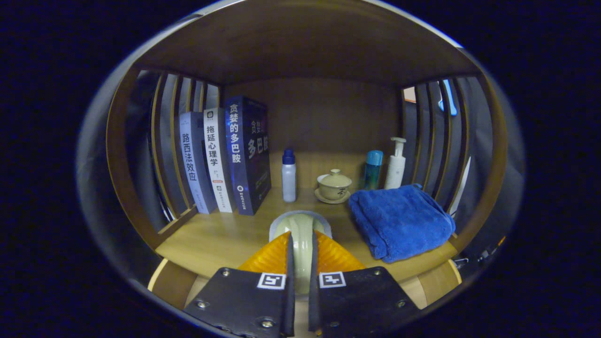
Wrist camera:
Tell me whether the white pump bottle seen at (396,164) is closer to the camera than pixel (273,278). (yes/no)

No

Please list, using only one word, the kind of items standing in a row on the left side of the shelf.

Books

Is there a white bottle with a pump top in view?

Yes, a white bottle with a pump top is in view.

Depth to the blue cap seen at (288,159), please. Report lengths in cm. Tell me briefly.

Along the camera's viewing axis, the blue cap seen at (288,159) is 33.9 cm out.

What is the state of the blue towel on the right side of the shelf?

The blue towel is folded.

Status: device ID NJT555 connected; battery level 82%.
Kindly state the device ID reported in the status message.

Device ID NJT555

